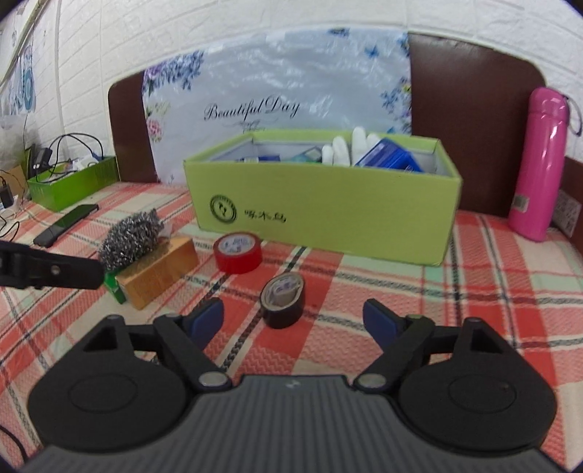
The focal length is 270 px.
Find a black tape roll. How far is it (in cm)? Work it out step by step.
Location: (282, 298)
Endpoints: (260, 300), (304, 300)
Apparent span = 304 - 260 = 44 px
Actual span: about 3.2 cm
Depth = focal length * actual span / apparent span = 270 * 3.2 / 44 = 19.6 cm
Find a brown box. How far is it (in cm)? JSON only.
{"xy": [142, 281], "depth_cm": 20.9}
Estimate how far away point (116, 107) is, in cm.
49.7
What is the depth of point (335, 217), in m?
0.25
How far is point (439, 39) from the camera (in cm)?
24.7
